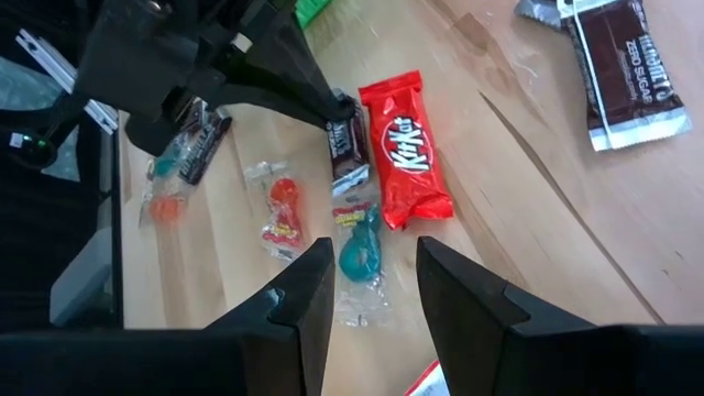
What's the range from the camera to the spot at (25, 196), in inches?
Maybe 82.4 inches.
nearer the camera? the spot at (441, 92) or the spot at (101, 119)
The spot at (441, 92) is closer.
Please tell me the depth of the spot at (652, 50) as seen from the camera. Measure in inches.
Somewhere near 5.6 inches.
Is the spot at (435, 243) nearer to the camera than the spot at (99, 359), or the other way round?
the spot at (99, 359)
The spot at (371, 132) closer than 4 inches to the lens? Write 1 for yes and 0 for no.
0
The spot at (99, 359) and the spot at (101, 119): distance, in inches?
21.2 inches or so.
